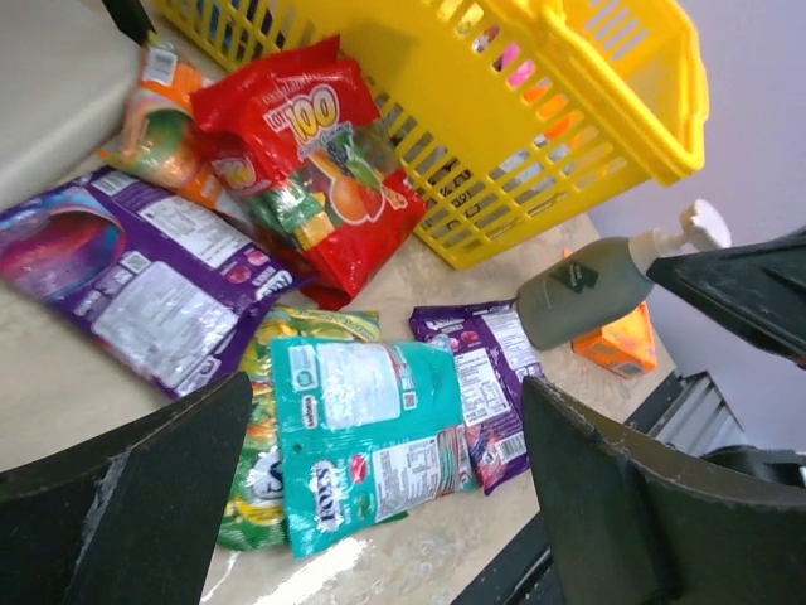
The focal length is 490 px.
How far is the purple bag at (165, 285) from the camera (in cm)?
29.3
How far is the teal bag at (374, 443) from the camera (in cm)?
33.7
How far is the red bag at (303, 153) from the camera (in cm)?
33.9
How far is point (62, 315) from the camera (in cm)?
29.4
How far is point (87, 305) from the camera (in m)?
0.284
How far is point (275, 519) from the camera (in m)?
0.306
